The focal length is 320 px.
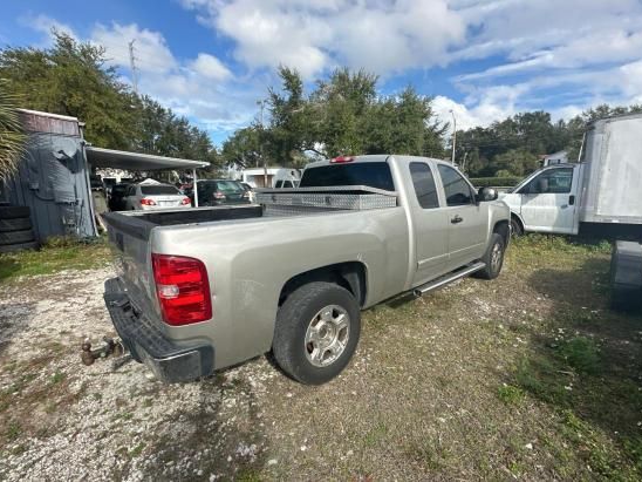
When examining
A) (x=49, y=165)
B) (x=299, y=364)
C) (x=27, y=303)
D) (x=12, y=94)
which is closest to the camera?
(x=299, y=364)

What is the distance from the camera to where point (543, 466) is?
1.96m

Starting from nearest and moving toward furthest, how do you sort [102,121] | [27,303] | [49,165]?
[27,303] < [49,165] < [102,121]

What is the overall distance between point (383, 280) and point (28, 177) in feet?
31.8

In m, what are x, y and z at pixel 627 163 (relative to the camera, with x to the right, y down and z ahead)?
(5.96, -1.50, 6.11)

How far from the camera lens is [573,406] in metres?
2.43

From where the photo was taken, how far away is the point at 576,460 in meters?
1.98

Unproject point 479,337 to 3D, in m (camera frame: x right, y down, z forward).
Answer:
(1.76, 1.06, 3.53)

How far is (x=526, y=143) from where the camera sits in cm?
6992

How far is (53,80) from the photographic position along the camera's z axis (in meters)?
15.0

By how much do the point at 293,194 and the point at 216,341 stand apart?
2.11 metres

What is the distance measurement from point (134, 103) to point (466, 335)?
937 inches

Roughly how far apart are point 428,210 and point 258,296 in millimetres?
2216

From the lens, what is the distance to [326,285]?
2.67m

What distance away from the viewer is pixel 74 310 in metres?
4.53

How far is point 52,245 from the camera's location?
325 inches

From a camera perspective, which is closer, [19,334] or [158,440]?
[158,440]

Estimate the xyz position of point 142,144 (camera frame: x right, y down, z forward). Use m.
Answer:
(-16.96, -9.15, 31.22)

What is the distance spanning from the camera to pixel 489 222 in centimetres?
483

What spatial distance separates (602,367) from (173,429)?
3.70 metres

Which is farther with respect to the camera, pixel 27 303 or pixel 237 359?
pixel 27 303

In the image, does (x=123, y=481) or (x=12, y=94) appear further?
(x=12, y=94)

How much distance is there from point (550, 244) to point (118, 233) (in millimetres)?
8563
